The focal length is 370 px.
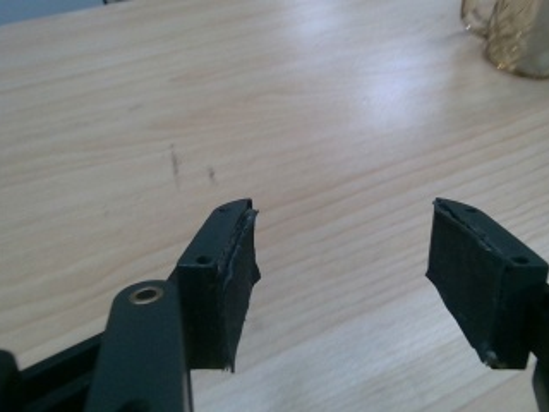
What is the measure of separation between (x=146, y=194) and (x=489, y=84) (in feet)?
0.825

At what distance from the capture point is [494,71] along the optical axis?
27.2 centimetres

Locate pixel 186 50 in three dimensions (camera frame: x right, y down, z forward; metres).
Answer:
(-0.077, -0.137, 0.336)

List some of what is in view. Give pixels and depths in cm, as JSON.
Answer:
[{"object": "cup", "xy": [541, 40], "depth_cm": 24.0}]

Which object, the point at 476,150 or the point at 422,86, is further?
the point at 422,86

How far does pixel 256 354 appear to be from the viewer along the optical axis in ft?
0.533

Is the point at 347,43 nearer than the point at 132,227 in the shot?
No

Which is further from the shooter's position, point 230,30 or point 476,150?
point 230,30

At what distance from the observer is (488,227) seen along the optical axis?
0.080 metres

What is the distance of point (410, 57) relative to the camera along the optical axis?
29.5 cm

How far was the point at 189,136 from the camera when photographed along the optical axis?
26.1 centimetres

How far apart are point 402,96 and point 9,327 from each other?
0.269 m

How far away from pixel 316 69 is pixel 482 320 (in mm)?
259

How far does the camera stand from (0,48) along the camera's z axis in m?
0.371

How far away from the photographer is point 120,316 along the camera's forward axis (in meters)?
0.065

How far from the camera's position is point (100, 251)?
208 mm

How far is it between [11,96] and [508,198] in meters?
0.371

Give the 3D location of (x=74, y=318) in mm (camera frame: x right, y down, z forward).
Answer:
(-95, 54, 184)
